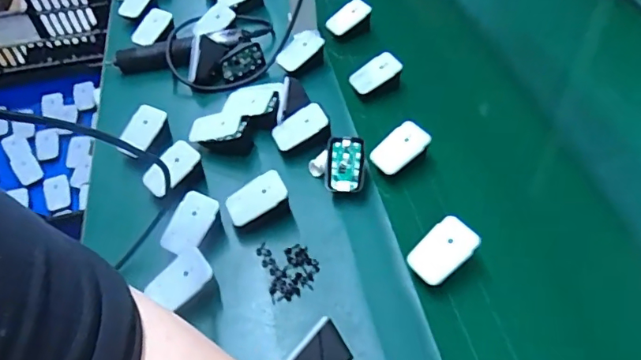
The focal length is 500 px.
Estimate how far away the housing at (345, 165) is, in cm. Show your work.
Edge pixels: (345, 137), (345, 193)
True size ≈ 6.6 cm
Size in the image = 193 - 137 = 56 px
Depth = focal length × true size / size in the image = 500 × 6.6 / 56 = 58.9 cm
